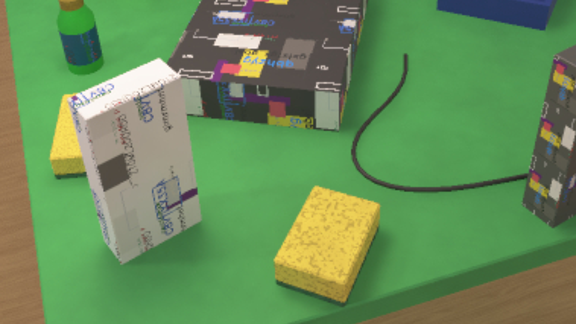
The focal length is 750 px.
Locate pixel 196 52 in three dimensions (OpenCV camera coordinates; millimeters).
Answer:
(-108, -130, 879)

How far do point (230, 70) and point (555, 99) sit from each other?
349 millimetres

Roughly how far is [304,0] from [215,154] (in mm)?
256

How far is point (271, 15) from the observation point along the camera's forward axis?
36.71 inches

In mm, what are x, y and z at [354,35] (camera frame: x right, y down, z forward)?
(80, -154, 919)

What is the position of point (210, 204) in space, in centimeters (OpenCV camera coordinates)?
(-8.0, 4.3, 77.5)

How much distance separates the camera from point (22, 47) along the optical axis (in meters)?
1.001

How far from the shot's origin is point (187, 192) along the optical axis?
72.2 cm

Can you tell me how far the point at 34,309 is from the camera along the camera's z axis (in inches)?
60.66

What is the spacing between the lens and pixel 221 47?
88.4cm

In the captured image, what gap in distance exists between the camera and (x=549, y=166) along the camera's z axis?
70.9cm

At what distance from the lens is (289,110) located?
844 millimetres

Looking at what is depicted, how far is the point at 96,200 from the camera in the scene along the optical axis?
691 mm

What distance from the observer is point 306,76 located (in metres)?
0.836
